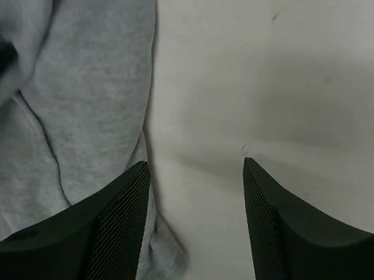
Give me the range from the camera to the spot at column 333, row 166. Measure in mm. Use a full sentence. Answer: The spot at column 333, row 166 appears at a camera distance of 142 millimetres.
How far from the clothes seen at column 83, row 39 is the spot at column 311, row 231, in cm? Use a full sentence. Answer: As the crow flies, the spot at column 311, row 231 to the clothes seen at column 83, row 39 is 14.6 centimetres.
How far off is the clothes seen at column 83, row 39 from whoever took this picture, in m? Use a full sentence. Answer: From the lens, the clothes seen at column 83, row 39 is about 0.175 metres away.
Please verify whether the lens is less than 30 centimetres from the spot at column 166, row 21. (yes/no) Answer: yes
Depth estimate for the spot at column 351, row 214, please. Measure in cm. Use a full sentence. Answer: Measured from the camera, the spot at column 351, row 214 is 14.3 centimetres away.
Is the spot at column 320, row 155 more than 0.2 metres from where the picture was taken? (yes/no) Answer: no
